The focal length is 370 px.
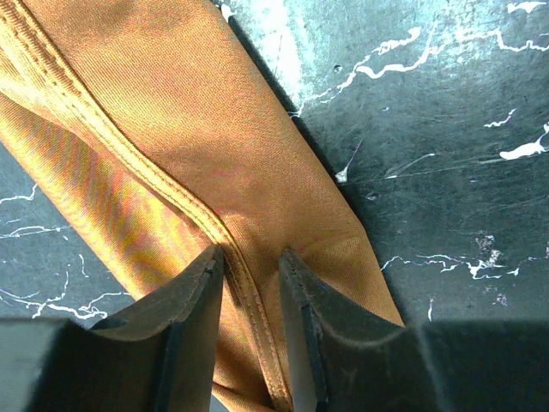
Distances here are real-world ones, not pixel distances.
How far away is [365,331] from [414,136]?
8.2 cm

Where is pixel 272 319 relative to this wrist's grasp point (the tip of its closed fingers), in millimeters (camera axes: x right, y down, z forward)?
(9, 27, 2)

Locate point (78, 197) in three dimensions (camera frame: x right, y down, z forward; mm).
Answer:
(-80, -3, 146)

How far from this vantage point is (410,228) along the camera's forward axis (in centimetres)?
14.2

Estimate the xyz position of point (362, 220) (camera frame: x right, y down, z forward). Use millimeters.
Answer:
(34, 5, 144)

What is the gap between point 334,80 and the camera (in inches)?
5.10

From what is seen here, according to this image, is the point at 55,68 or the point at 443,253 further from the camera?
the point at 443,253

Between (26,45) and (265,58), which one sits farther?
(265,58)

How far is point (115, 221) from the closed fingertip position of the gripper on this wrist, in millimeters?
58

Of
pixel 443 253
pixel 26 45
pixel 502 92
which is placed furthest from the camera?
pixel 443 253

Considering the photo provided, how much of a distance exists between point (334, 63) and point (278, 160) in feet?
0.125

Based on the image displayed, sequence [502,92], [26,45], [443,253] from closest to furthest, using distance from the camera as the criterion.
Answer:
1. [26,45]
2. [502,92]
3. [443,253]

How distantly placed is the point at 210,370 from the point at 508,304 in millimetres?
113

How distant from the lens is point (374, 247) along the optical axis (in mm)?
147

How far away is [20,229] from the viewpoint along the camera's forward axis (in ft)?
0.607

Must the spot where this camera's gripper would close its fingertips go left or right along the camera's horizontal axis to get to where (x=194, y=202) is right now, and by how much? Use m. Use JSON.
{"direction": "left", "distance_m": 0.019}

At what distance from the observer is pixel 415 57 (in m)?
0.122

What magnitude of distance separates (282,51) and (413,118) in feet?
0.166

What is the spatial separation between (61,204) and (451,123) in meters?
0.150

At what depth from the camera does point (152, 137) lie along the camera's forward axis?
11.7cm

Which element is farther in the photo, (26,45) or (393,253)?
(393,253)

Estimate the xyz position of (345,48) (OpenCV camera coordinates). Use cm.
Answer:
(2.4, -5.3, 12.5)

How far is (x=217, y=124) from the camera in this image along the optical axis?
121 mm

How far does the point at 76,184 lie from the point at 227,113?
0.238ft

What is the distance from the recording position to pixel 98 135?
11.1 centimetres

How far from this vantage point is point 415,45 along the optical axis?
121mm

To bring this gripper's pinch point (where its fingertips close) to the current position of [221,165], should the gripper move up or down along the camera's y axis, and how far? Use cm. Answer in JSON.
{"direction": "up", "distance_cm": 3.3}
